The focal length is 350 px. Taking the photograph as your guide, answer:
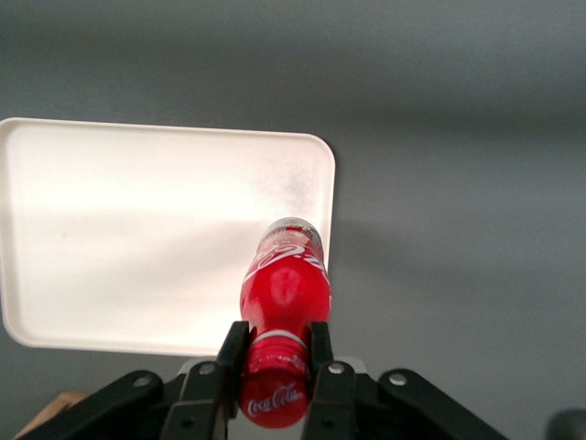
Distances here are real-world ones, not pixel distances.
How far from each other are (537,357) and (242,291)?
1.437 feet

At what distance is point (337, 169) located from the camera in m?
0.398

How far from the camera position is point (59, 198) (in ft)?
1.317

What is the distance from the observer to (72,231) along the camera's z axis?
40.8cm

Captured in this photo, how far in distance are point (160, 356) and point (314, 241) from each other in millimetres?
300

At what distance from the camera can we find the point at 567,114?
39.0 cm

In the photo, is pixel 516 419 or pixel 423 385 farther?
pixel 516 419

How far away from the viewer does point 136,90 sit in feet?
1.253

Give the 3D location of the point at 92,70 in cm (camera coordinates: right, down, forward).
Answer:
(-22.2, -16.3, 37.8)

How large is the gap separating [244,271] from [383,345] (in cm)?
19.4

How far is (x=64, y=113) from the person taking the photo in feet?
1.265

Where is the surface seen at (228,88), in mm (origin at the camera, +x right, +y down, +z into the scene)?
(-75, -143, 382)

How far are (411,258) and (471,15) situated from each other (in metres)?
0.272

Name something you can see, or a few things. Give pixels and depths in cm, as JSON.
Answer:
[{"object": "cream tray", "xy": [137, 237], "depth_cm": 41.0}, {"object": "bottle", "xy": [285, 284], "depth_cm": 17.2}]

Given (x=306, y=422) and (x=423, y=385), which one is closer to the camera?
(x=306, y=422)

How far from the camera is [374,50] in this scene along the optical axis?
0.377 m

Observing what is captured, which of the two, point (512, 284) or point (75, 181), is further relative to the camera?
point (512, 284)

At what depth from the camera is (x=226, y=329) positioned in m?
0.430
